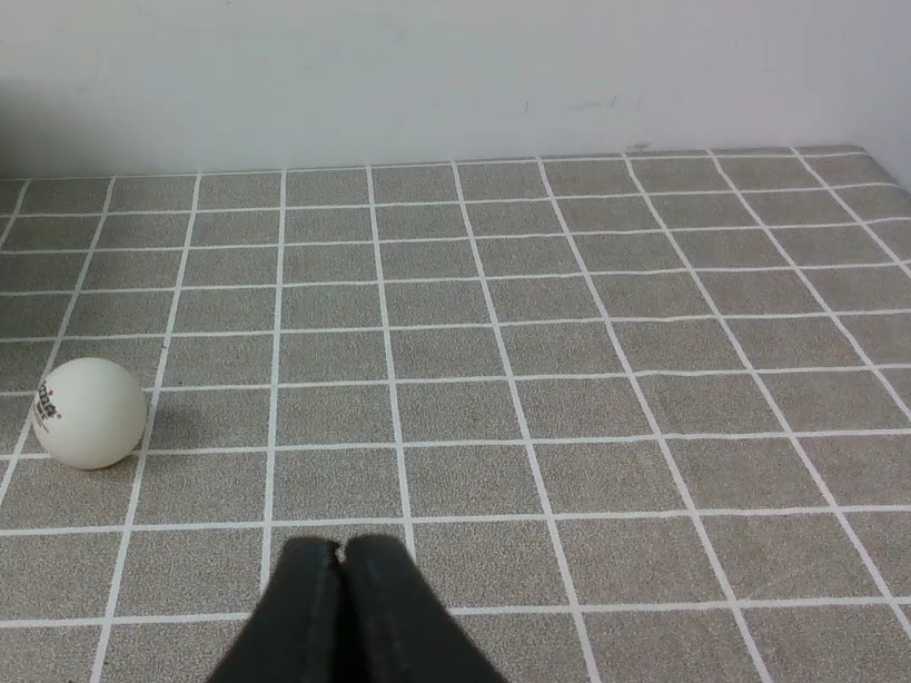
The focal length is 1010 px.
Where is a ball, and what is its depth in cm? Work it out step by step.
Pixel: (91, 403)
Edges: (30, 413), (146, 413)
Span in pixels = 146 - 30 = 116 px
True span ~ 4.1 cm
Depth = focal length * true span / span in pixels = 1010 * 4.1 / 116 = 35.7 cm
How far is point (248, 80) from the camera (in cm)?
56.1
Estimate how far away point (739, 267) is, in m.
0.49
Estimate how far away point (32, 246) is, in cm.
53.2
